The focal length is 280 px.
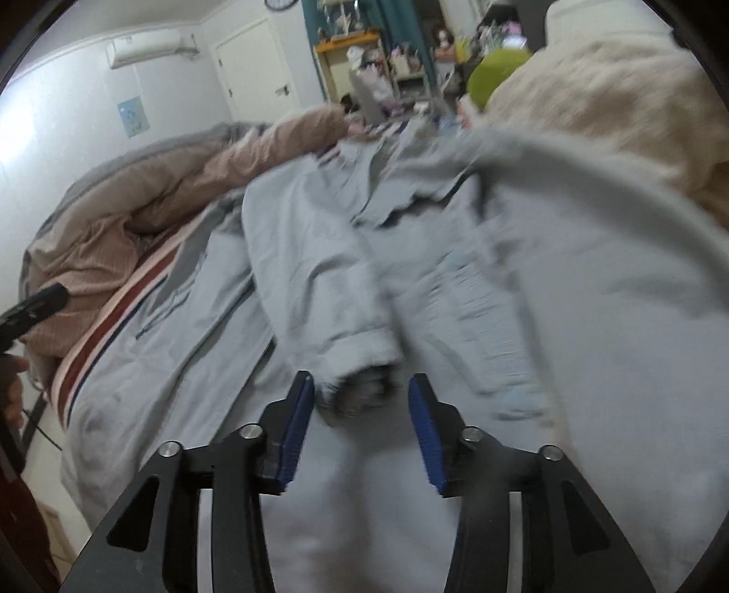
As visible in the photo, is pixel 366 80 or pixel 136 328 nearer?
pixel 136 328

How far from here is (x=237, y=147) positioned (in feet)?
2.282

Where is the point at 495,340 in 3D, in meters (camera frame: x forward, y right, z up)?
(0.167, 0.089, -0.020)

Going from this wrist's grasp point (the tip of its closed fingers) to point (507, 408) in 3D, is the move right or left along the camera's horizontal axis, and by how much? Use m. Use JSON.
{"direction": "right", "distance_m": 0.079}

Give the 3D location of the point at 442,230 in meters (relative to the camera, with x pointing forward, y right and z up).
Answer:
(0.265, 0.084, 0.080)

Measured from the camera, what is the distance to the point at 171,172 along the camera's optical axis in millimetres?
560

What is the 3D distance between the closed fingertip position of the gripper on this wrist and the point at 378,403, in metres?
0.032

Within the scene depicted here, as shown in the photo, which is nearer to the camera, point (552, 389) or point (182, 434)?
point (552, 389)

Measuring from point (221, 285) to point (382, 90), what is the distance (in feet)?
5.787

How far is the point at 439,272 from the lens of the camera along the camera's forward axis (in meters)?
0.236

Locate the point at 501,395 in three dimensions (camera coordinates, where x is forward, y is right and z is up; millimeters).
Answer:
(136, 79, -47)

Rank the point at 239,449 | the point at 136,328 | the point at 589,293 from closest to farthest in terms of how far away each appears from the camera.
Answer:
the point at 239,449 < the point at 589,293 < the point at 136,328

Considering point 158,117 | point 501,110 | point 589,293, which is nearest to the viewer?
point 589,293

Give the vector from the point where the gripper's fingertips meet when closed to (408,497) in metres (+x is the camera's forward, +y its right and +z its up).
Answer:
(-0.019, 0.022, -0.052)

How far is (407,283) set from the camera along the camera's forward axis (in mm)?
238

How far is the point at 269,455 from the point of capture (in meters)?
0.070

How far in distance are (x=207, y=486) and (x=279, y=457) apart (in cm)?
2.6

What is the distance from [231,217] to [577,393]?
1.540 ft

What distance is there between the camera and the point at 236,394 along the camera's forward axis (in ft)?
0.612

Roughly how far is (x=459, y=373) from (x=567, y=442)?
0.079m

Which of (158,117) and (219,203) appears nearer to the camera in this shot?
(219,203)

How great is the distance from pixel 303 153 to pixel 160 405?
0.883 meters

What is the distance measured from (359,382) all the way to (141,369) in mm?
263

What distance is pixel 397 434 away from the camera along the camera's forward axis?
0.141 meters

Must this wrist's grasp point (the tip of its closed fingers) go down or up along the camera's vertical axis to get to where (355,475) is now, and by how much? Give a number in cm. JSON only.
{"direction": "down", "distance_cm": 4.7}

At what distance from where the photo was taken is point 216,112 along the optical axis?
2438mm

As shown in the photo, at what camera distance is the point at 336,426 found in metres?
0.151
